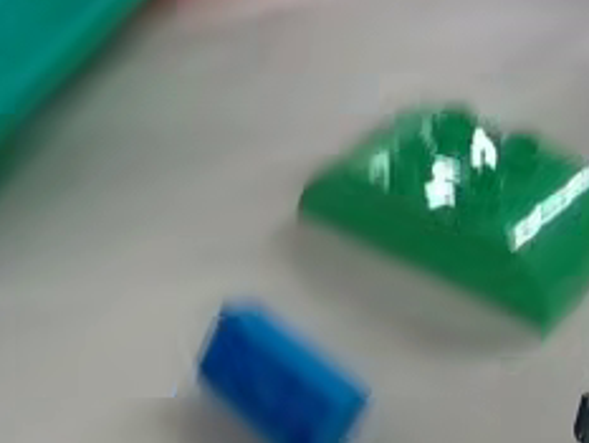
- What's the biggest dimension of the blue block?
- around 32 millimeters
